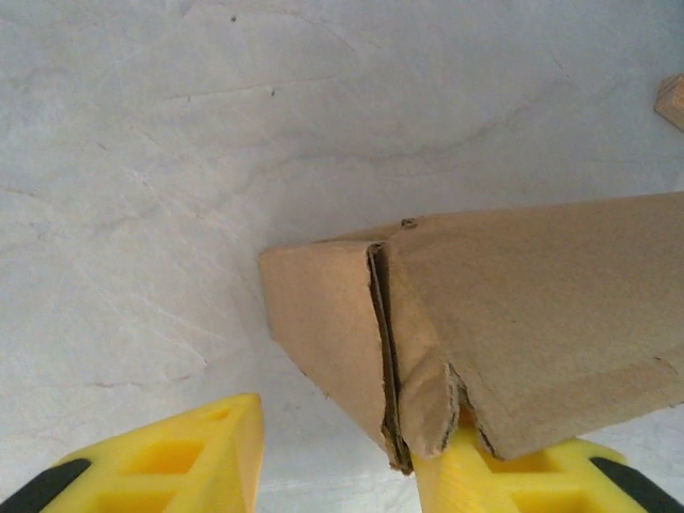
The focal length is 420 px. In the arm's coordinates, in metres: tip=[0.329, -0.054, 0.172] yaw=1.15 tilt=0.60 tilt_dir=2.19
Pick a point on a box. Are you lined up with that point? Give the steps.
Box: at (404, 293)
Spot straight below the gripper: (249, 334)
Gap right in the image ≈ 0.007 m
Gap up in the image ≈ 0.027 m
Image right, in the arm's axes = (cos(yaw), sin(yaw)) = (cos(1.15), sin(1.15)) = (0.408, 0.913)
Image up, in the arm's axes = (-sin(yaw), cos(yaw)) = (-0.913, 0.408)
Move = gap right × image right + gap up × image up = 0.007 × (0.408, 0.913) + 0.027 × (-0.913, 0.408) = (-0.022, 0.017) m
Target = tip + move = (0.329, -0.054) + (-0.022, 0.017) = (0.307, -0.037) m
Length of the move = √((-0.022)² + 0.017²) = 0.028 m
Lined up (within 0.02 m)? 0.028 ≥ 0.02, so no
